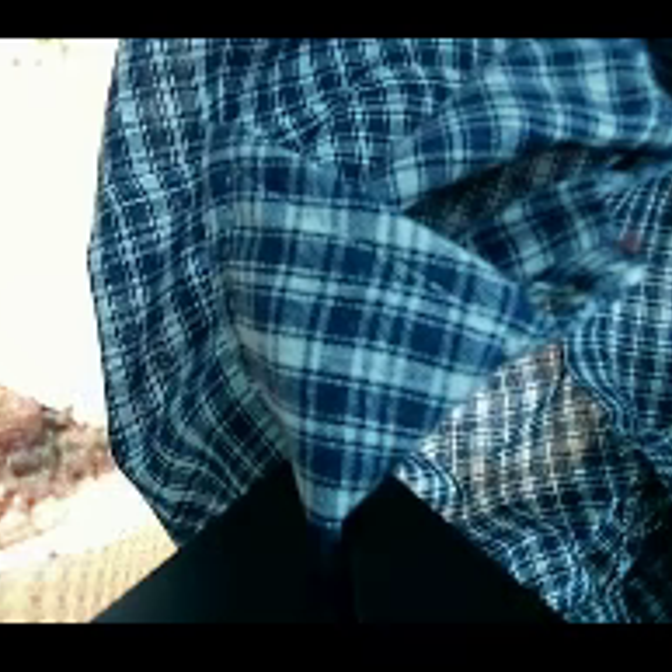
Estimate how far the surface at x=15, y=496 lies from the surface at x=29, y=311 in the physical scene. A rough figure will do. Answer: 2 inches.
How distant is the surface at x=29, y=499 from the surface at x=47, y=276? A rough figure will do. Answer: 3 inches.
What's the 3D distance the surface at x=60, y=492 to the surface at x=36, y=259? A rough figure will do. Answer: 3 inches.
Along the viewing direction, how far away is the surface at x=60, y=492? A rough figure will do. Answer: 10 inches.
